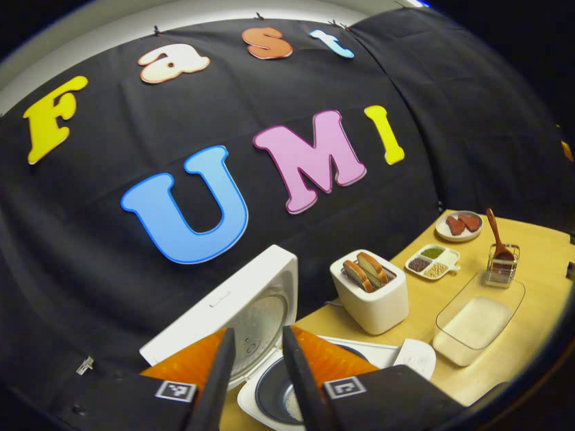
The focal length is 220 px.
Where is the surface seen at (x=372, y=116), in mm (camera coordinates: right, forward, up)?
(363, 774, 460)

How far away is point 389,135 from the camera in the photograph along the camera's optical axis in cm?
81.6

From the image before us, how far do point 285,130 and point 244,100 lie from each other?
0.166 m

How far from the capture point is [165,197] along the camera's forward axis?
0.505 meters

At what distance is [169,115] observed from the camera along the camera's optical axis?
1.626ft

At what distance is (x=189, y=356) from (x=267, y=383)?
32.8 cm

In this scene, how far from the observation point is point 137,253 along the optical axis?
0.476 m

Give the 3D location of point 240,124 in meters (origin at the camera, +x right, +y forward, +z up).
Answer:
(-0.126, 0.579, 0.306)

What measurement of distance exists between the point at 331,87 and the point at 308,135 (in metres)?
0.288

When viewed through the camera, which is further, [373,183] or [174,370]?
[373,183]

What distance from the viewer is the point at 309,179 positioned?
0.667 metres

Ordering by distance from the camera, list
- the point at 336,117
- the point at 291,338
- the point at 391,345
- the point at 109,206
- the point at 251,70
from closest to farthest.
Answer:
the point at 291,338 → the point at 391,345 → the point at 109,206 → the point at 251,70 → the point at 336,117

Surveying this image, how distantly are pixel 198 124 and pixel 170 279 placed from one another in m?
0.501

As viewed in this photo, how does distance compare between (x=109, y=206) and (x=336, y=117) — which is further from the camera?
(x=336, y=117)

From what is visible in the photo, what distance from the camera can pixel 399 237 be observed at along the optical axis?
84.5cm

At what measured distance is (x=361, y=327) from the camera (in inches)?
19.45

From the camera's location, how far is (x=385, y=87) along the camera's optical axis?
0.830 metres

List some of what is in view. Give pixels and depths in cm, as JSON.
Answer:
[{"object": "open cooker", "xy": [284, 382], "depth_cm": 30.6}]
